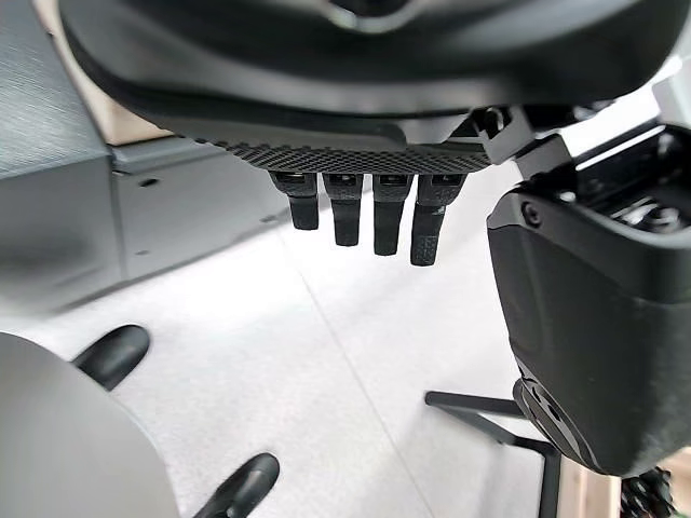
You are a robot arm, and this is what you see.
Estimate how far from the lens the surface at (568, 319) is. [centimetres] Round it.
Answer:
Approx. 6 cm
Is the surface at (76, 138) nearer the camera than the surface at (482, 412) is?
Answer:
Yes
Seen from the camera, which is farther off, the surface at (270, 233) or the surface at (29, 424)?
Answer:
The surface at (270, 233)
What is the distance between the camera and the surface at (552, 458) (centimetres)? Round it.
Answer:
Approx. 61 cm
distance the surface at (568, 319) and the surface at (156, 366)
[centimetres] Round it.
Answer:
Approx. 58 cm
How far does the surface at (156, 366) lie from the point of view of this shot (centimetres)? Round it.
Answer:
Approx. 50 cm
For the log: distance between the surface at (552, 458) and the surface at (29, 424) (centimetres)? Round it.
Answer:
Approx. 74 cm
